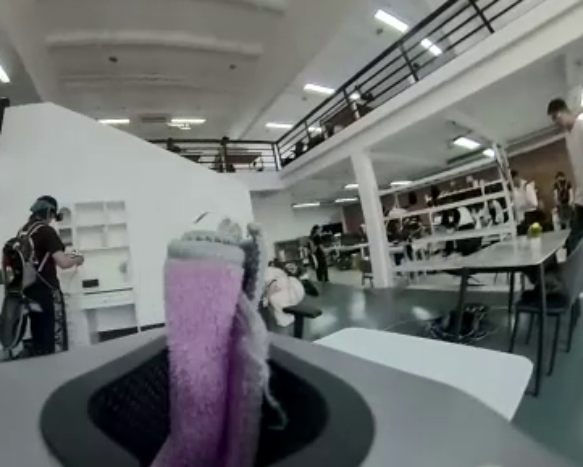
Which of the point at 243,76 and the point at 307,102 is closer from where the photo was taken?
the point at 243,76

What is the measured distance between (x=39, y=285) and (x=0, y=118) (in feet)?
11.10

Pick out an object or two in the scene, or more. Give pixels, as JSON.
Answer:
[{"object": "cloth", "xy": [204, 359]}]

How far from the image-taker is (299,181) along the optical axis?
576.2 centimetres

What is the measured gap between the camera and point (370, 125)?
3864mm

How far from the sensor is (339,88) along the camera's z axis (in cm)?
439.2

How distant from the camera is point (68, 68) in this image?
369.2 cm

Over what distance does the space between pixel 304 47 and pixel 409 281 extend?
5.45 meters

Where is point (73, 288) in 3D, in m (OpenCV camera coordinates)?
(-2.675, 0.780, 2.252)

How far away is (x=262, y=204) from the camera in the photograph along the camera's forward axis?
247.79 inches

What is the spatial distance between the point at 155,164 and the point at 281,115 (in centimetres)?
602.7

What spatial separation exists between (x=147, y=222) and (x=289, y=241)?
4131 millimetres

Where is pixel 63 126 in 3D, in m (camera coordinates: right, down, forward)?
(-3.219, -1.574, 2.323)

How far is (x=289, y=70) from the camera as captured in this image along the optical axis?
5601 mm

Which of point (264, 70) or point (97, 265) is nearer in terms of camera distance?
point (97, 265)

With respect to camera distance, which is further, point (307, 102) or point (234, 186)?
point (307, 102)

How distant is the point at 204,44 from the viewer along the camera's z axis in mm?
4891

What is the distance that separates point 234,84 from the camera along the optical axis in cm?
682.2
